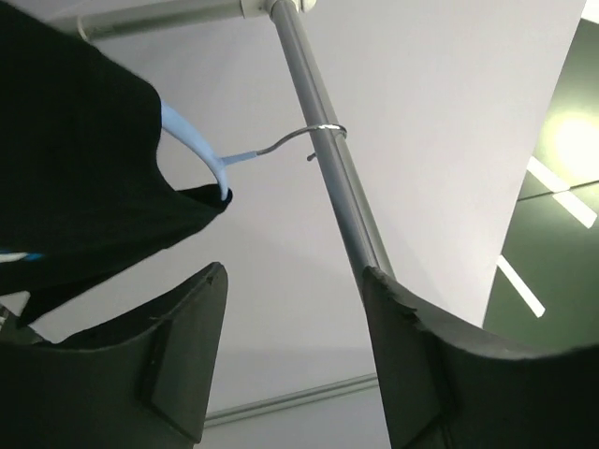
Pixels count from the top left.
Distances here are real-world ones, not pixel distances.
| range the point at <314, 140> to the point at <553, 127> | 76.0 inches |
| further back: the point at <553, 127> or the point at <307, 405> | the point at <553, 127> |
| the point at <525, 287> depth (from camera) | 83.3 inches |
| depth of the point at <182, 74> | 16.5 inches |
